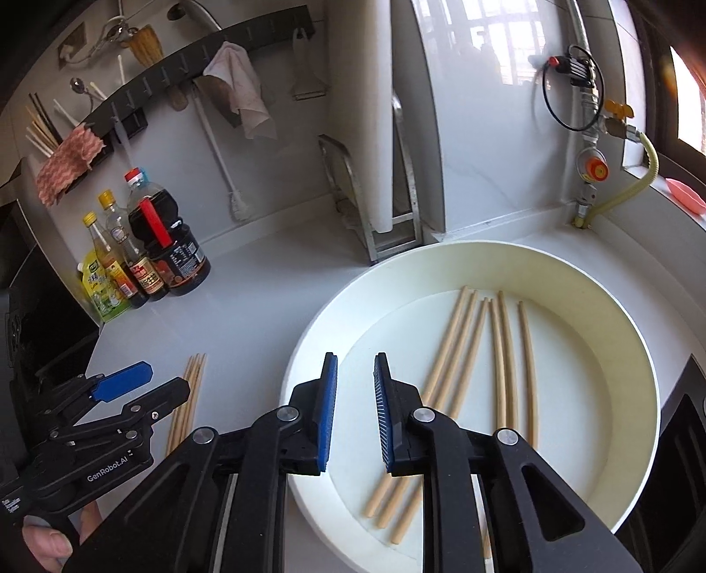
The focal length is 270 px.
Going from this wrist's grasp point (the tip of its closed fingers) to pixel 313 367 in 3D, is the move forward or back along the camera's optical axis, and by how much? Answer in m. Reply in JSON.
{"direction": "forward", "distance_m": 0.080}

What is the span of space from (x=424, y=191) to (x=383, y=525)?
35.6cm

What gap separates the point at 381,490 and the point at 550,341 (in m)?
0.201

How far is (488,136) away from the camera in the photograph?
0.839 feet

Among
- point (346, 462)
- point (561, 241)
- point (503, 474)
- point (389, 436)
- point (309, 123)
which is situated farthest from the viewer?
point (309, 123)

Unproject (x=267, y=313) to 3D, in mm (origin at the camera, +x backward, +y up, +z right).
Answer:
(-363, -18, -121)

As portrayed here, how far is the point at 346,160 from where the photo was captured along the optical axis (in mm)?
284

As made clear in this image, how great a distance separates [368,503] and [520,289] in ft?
0.805

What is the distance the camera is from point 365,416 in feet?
0.688

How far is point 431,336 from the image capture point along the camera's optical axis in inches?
9.80

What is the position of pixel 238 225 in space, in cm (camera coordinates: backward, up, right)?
(-51.1, 15.5, -24.1)

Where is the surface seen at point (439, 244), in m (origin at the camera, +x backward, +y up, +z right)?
(-0.251, 0.054, 0.082)

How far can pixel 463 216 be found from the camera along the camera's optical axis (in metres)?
0.325

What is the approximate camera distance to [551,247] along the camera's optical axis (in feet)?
1.082

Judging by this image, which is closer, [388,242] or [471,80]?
[471,80]

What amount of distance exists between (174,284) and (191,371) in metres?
0.220

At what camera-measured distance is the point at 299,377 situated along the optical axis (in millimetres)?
191

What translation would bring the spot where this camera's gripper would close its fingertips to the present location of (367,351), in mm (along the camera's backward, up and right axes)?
(-125, -12, 11)

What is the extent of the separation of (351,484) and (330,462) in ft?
0.084

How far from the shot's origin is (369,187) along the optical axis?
281 mm

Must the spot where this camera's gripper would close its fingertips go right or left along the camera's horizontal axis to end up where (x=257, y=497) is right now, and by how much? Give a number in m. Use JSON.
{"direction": "left", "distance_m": 0.023}

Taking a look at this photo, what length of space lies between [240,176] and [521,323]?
0.509m

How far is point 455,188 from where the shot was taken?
29.5 cm

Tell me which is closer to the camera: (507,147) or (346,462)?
(346,462)

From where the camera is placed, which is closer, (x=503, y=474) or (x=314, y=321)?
(x=503, y=474)

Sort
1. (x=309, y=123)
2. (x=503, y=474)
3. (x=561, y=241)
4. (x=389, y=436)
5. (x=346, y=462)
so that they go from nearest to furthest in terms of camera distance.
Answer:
1. (x=503, y=474)
2. (x=389, y=436)
3. (x=346, y=462)
4. (x=561, y=241)
5. (x=309, y=123)

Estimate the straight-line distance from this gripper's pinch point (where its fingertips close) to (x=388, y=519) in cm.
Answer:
11.7
